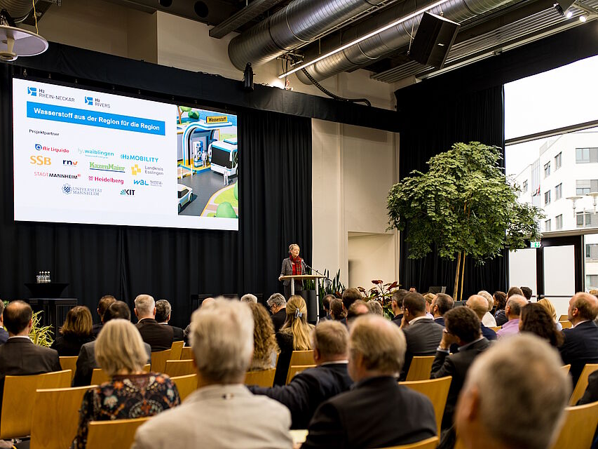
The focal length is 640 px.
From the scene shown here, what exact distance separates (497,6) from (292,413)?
24.3 feet

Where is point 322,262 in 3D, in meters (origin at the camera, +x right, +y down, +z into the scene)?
(0.44, 0.72, 12.05)

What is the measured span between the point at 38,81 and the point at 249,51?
346cm

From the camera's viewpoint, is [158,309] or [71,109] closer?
[158,309]

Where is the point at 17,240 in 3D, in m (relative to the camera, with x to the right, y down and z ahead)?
(-3.83, 0.21, 8.69)

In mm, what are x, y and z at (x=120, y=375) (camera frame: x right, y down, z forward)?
(-652, 551, 2329)

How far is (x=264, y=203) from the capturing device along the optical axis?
11304mm

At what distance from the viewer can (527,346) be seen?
104 cm

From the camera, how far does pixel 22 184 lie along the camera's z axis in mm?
8244

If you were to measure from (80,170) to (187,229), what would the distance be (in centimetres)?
215

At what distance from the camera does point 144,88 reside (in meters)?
9.32

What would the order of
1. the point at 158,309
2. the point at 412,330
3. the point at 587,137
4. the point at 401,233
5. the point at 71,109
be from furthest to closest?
the point at 401,233 → the point at 587,137 → the point at 71,109 → the point at 158,309 → the point at 412,330

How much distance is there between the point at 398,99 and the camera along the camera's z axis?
1307cm

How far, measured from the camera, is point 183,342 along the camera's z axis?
498 centimetres

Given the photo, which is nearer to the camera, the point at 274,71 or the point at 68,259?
the point at 68,259

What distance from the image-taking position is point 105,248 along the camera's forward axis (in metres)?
9.51

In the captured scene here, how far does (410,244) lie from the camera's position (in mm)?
12355

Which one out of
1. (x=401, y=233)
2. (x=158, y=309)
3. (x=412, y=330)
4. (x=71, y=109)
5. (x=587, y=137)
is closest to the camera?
(x=412, y=330)

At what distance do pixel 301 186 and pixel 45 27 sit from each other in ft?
16.4

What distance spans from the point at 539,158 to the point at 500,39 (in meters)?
2.28

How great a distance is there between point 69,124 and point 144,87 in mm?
1251

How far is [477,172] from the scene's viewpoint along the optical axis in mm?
9708
